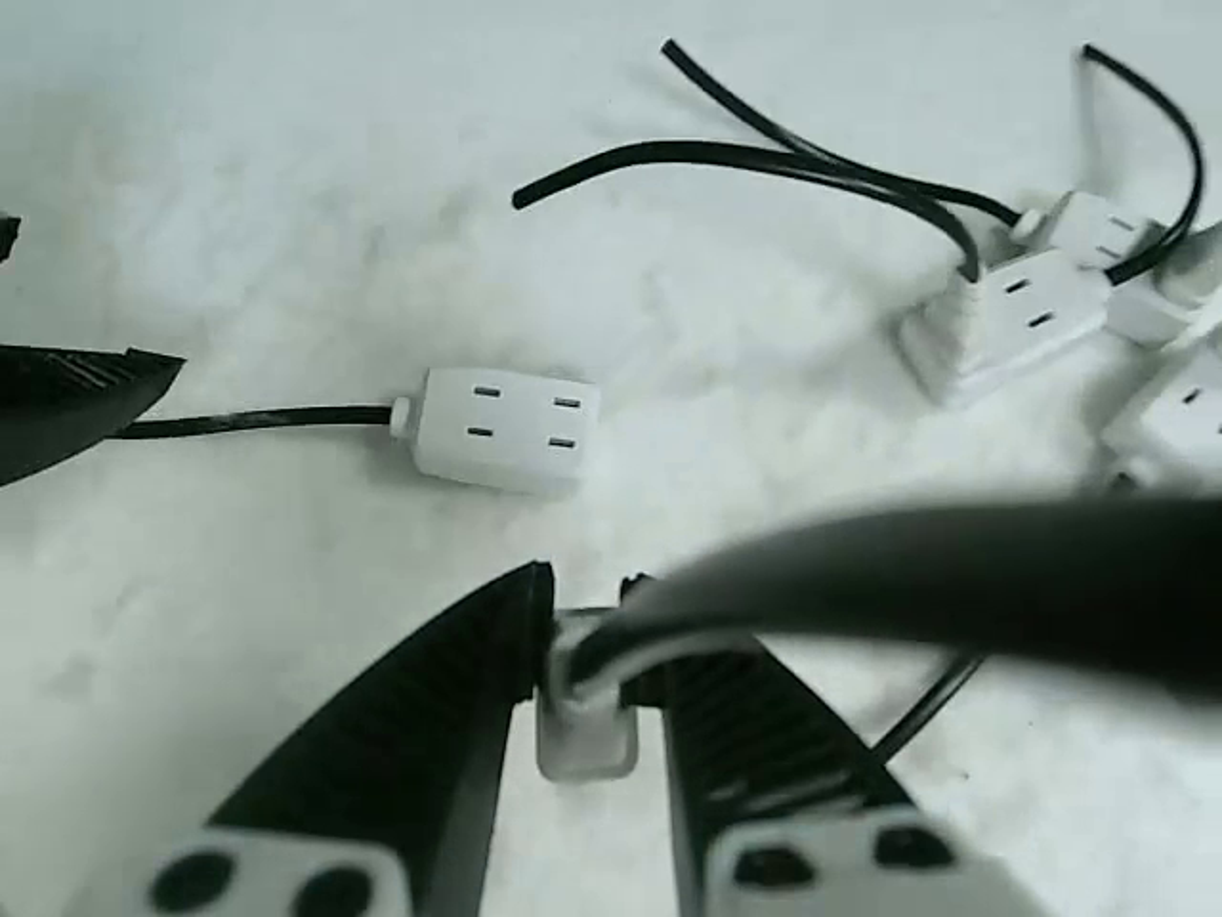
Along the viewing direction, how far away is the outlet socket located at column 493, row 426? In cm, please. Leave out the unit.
23.6

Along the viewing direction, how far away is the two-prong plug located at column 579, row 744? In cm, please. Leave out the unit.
12.9

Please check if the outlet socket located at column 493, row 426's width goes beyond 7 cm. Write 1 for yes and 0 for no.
0

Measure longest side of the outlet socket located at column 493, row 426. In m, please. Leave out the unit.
0.056

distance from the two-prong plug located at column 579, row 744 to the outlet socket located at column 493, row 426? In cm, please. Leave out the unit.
12.3

